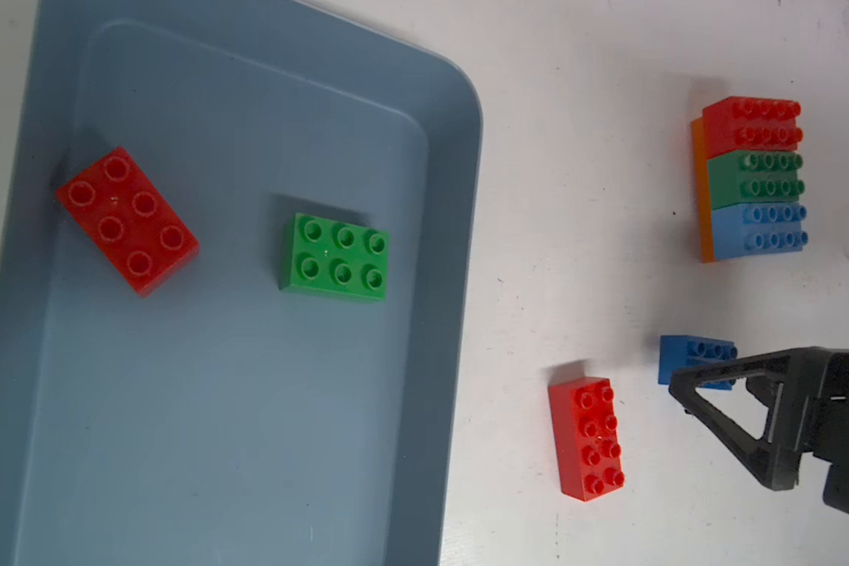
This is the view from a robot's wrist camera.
Operator: how wide would u say the red six-stud plastic brick seen at 127,219 is
Answer in cm. Digits only.
Robot: 3
Operator: Estimate how far from the lens the red eight-stud brick seen at 751,125 is. Answer in cm. Digits only.
Robot: 32
Operator: I need the actual distance from the green eight-stud brick seen at 754,177 to the red eight-stud brick seen at 751,125, not the on-screen one. Answer in cm. Digits only.
Robot: 3
Operator: Work out how long the green six-stud plastic brick seen at 336,257 is. Answer in cm. Digits only.
Robot: 5
Operator: What is the depth value of the light blue eight-stud brick seen at 757,229 (cm)? Digits only.
Robot: 33
Operator: Which is more close to camera, the green eight-stud brick seen at 754,177 or the red six-stud plastic brick seen at 127,219?
Robot: red six-stud plastic brick
